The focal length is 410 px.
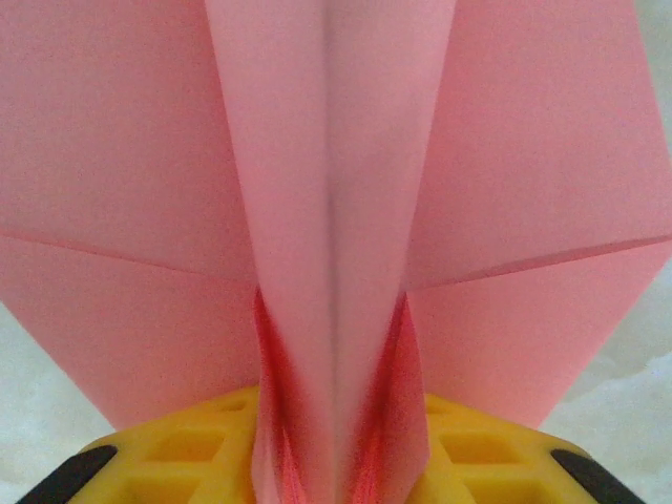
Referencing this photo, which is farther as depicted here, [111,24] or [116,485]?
[111,24]

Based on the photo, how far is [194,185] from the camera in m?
0.086

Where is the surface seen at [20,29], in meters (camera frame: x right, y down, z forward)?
(-0.061, -0.045, 0.081)

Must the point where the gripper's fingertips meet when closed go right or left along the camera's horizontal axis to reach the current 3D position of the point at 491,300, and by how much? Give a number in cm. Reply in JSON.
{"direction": "right", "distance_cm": 3.4}

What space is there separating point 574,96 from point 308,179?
0.059 meters

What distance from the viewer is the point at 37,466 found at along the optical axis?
0.096 meters

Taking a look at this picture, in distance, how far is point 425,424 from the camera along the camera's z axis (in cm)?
6.8

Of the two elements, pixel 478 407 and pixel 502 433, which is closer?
pixel 502 433

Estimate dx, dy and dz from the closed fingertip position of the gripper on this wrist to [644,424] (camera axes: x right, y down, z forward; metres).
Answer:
(0.073, 0.005, 0.002)

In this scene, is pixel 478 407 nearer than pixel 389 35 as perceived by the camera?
No

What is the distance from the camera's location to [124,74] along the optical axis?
0.274 ft

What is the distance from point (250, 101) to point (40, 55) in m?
0.047

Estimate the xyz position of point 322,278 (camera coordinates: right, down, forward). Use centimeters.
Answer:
(-0.1, 0.4, 7.4)

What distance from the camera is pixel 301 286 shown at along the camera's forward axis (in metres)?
0.075

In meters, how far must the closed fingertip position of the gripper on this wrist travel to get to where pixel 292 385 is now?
0.017

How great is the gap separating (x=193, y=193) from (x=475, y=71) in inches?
2.46

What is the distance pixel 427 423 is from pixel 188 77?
8.1 cm

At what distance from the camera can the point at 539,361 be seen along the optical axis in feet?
0.299

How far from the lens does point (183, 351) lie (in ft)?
0.292

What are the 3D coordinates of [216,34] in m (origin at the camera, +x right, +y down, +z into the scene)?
(-0.021, -0.042, 0.077)

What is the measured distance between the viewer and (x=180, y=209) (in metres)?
0.087

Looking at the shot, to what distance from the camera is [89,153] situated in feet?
0.281

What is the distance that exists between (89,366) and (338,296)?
59mm
